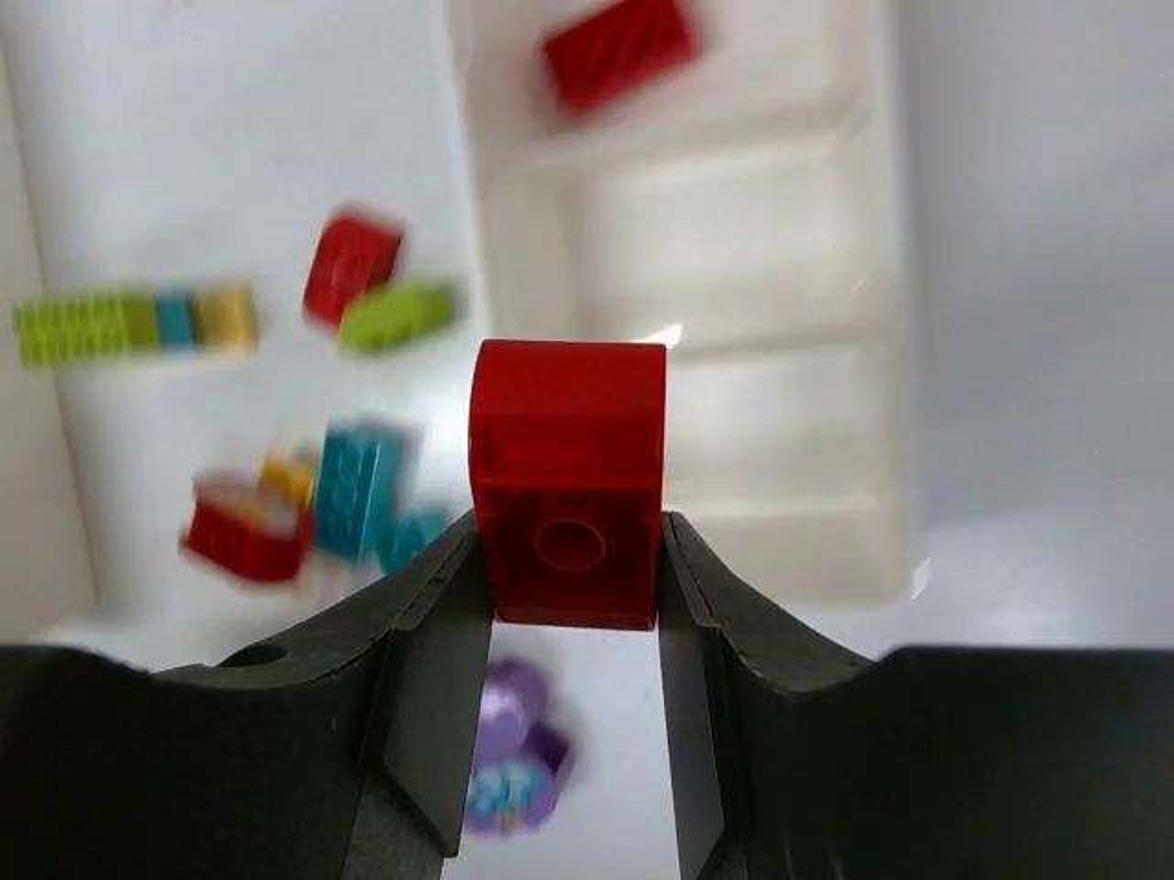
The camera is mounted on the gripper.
> Reading the photo as a north-up map, which of the lime green lego brick seen at (397,312) or the yellow brick seen at (283,475) would you reach first when walking in from its southern edge?
The yellow brick.
> Which way should the wrist camera pan, left or right, to bring the yellow brick seen at (283,475) to the middle of the image?
Left.
> Suppose the arm on whichever side of the frame is closer handles the lime green lego brick seen at (397,312). Is that the right-side arm?
No.
> With y growing downward, would a filter keeping objects whose y is smaller than the y of the yellow brick seen at (283,475) keep the lime green lego brick seen at (397,312)?
Yes.
